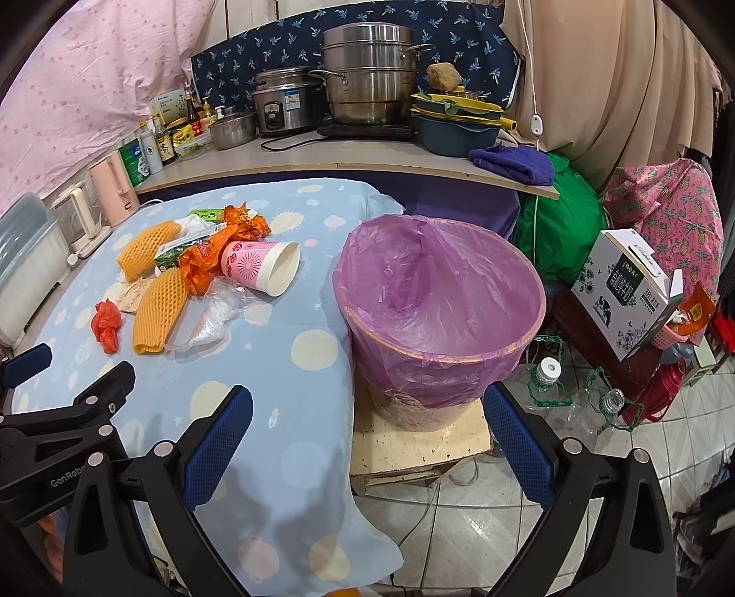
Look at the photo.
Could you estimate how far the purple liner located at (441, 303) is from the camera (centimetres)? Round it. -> 46 centimetres
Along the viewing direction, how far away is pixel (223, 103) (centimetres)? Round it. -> 98 centimetres
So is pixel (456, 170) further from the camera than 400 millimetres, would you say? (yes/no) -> yes
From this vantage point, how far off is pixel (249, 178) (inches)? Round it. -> 24 inches
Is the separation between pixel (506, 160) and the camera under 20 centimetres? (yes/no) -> no
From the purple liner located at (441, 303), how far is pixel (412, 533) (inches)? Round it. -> 28 inches
